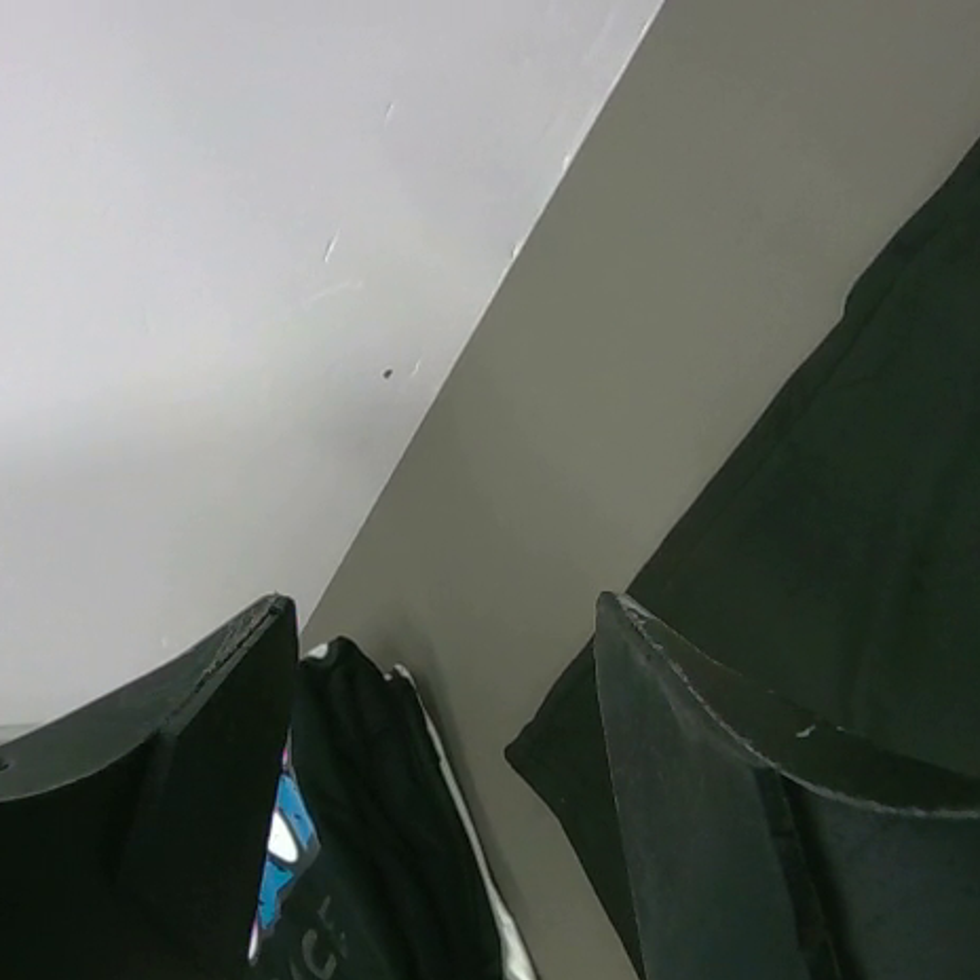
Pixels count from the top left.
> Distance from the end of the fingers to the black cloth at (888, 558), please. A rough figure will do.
7 inches
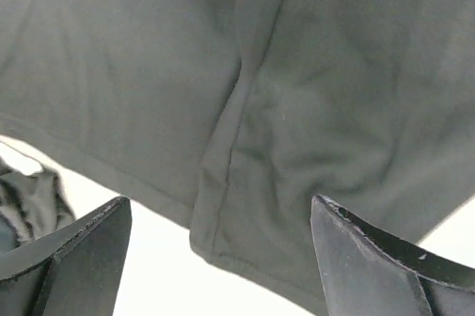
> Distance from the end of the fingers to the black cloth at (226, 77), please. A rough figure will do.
3 inches
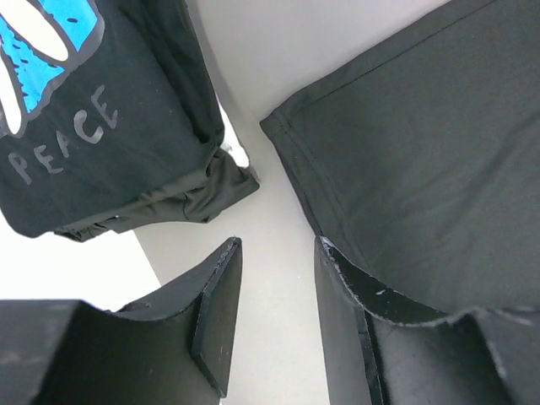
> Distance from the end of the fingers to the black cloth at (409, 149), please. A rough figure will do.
5 inches
